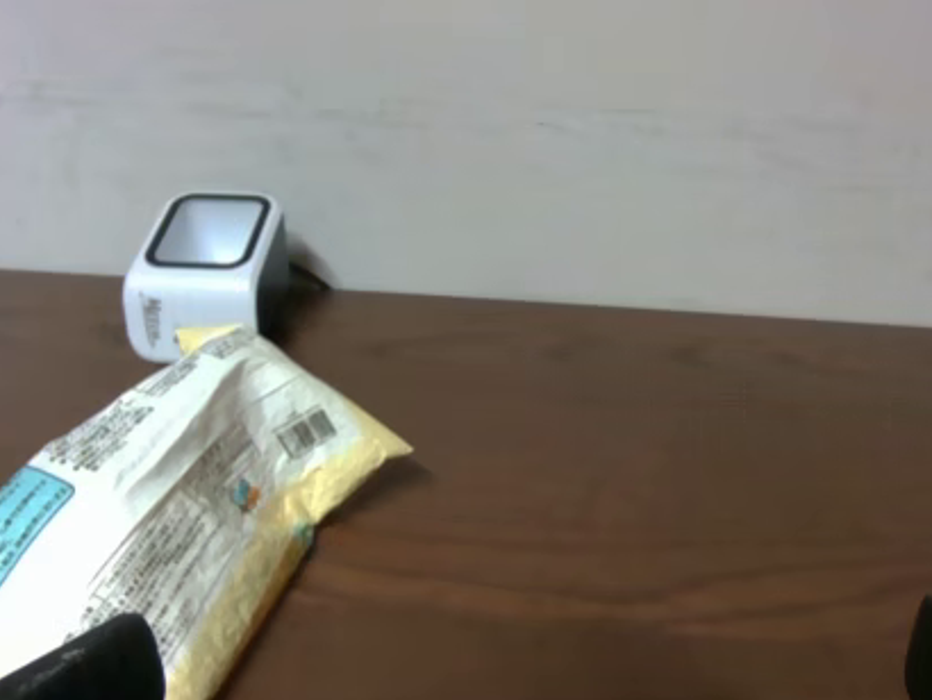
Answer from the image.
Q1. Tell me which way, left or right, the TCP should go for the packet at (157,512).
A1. Left

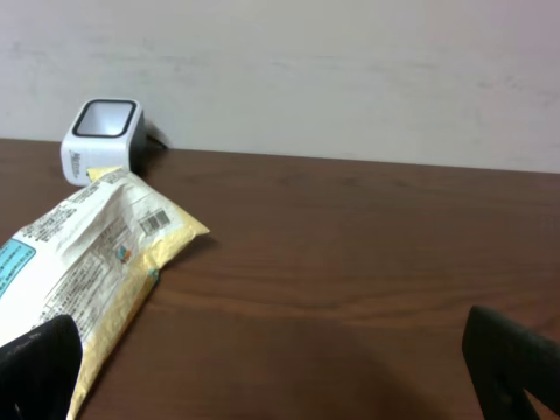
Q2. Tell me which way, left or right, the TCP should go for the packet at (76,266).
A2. Left

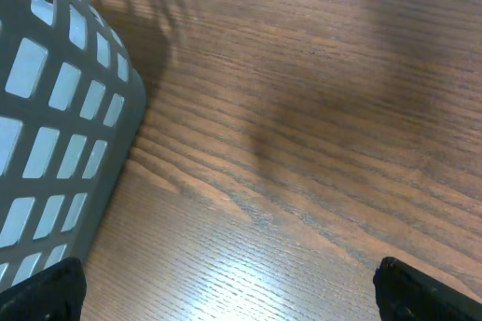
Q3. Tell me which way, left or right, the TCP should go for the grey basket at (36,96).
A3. Left

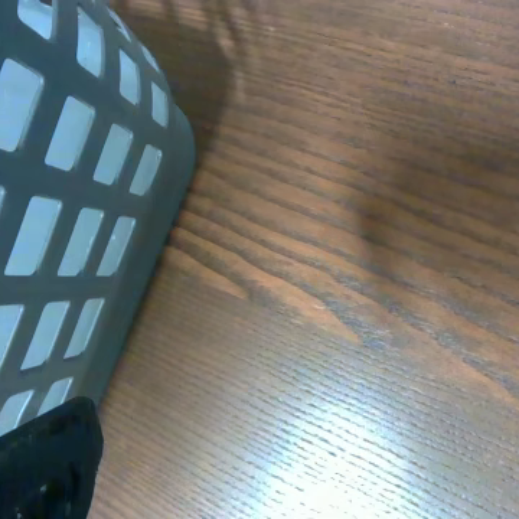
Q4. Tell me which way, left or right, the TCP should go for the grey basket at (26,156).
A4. Left

